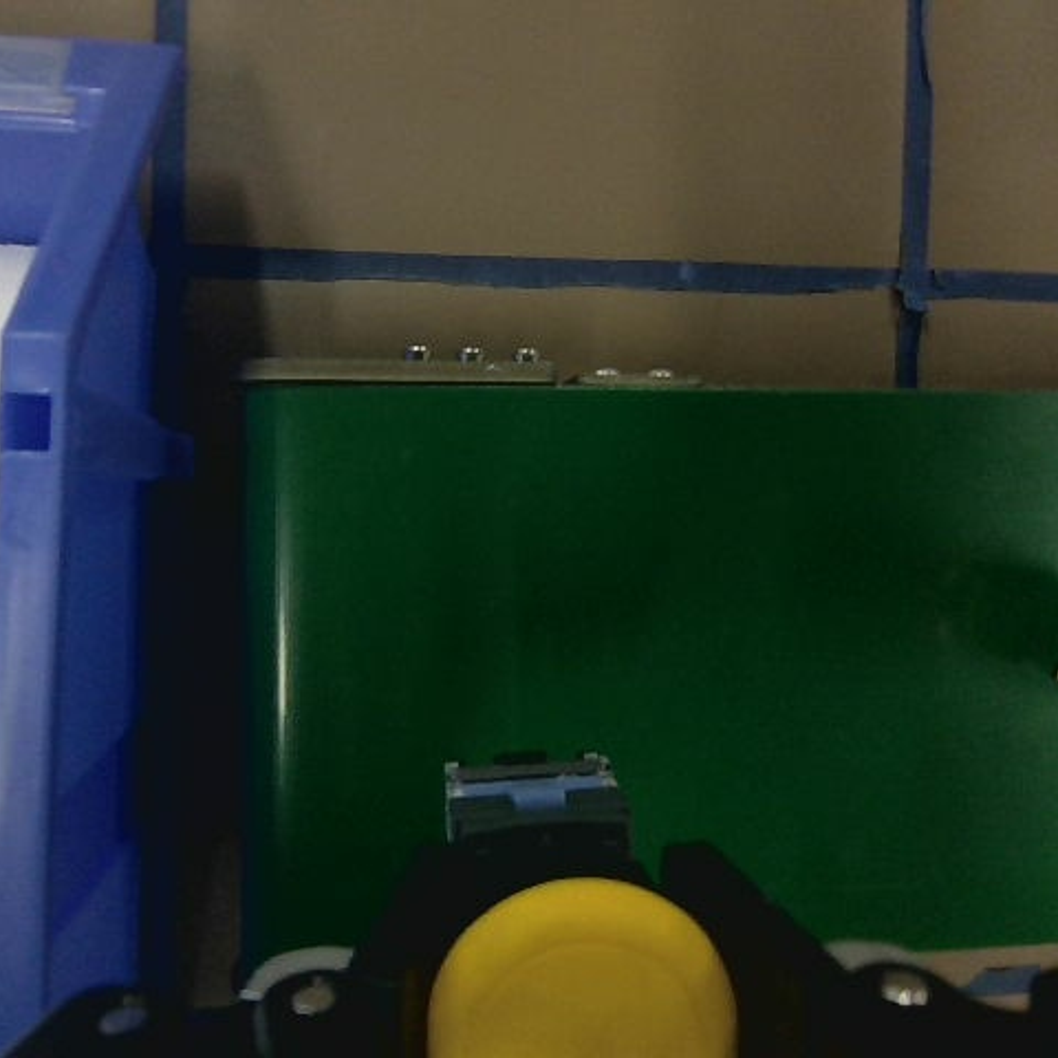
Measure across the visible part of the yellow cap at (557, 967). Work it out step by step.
True span ≈ 3.3 cm
Edges: (441, 967), (721, 967)
Apparent span = 721 - 441 = 280 px
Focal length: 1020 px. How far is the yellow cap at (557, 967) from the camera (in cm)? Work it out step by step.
Depth = focal length * true span / apparent span = 1020 * 3.3 / 280 = 12.0 cm
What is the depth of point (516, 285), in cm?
32.9
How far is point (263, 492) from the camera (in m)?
0.254
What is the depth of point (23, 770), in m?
0.182
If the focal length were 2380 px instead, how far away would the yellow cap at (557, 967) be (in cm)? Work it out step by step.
Depth = focal length * true span / apparent span = 2380 * 3.3 / 280 = 28.1 cm
